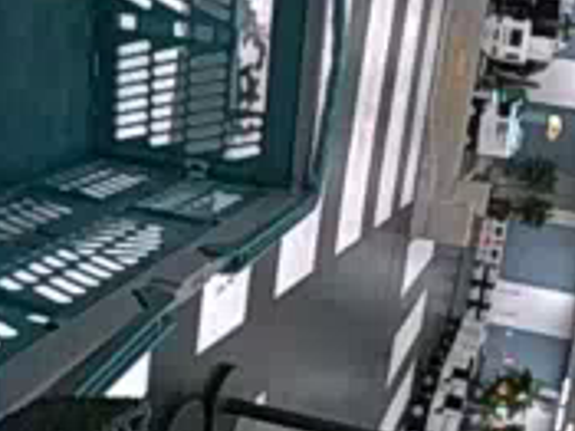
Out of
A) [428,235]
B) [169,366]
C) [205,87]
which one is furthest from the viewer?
[428,235]

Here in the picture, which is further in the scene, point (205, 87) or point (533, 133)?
point (533, 133)

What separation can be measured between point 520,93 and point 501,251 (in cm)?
510.0

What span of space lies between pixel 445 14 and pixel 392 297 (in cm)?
261.1

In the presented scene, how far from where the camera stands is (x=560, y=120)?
12624 mm

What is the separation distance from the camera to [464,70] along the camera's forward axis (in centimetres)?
704.4

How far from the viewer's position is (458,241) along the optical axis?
6633mm

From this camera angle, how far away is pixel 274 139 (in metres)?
0.452

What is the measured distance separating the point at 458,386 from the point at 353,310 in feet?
18.247

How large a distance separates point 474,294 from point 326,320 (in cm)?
1041.5

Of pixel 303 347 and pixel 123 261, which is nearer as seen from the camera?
pixel 123 261

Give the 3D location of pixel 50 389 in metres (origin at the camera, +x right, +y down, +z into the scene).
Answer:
(-0.074, 0.056, 0.246)

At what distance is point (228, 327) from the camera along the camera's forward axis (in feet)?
9.401

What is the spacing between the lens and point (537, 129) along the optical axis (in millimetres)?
13054

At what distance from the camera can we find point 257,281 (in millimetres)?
3084

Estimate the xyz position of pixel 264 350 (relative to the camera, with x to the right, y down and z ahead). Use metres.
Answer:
(-0.092, 0.615, 3.351)

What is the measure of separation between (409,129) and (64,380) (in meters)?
5.492

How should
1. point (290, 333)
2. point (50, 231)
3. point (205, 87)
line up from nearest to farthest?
point (50, 231)
point (205, 87)
point (290, 333)

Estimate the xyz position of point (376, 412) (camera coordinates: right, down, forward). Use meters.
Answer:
(0.852, 1.868, 6.772)

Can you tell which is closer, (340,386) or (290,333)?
(290,333)

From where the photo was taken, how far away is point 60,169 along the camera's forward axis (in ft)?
1.552

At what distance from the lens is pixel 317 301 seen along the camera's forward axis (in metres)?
4.049

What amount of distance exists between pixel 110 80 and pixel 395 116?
4.697m
